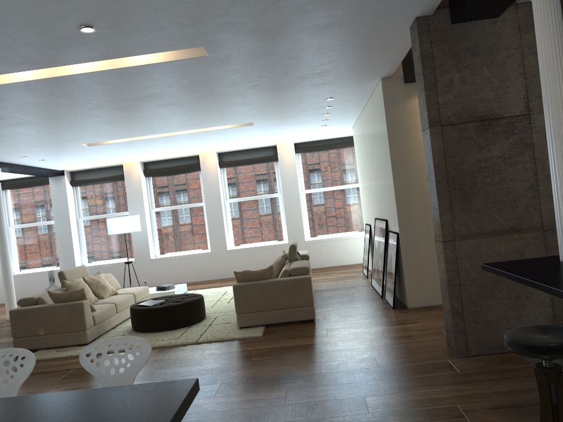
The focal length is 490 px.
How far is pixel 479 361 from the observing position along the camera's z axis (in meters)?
4.10

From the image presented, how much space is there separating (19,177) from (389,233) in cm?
941

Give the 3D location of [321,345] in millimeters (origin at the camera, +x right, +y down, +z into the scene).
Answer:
(420, 1415, 5132)

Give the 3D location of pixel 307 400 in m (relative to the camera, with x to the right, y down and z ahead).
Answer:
(0.20, 1.45, 3.72)

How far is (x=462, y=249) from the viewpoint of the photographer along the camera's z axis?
4245 millimetres

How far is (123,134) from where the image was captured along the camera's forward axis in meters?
8.01

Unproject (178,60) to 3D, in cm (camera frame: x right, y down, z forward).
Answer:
(-97, -143, 463)

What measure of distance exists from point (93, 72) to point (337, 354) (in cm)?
362

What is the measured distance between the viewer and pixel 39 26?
353 cm

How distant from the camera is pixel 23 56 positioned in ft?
13.3

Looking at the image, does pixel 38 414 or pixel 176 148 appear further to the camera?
pixel 176 148

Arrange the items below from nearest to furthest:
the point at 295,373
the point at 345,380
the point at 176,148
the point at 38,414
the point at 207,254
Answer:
1. the point at 38,414
2. the point at 345,380
3. the point at 295,373
4. the point at 176,148
5. the point at 207,254

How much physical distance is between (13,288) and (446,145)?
8.57 m

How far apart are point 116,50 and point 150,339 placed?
364 cm

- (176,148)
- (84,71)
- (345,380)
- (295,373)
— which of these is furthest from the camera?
(176,148)

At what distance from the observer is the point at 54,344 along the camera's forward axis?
6.32 meters

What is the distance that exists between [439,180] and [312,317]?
2.67 m

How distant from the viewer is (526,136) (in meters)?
4.21

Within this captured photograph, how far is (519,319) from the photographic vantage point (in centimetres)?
423

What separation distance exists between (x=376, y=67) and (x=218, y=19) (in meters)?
2.52

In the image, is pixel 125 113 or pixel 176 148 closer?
pixel 125 113

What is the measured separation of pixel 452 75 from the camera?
4236mm

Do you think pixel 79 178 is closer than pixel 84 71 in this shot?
No
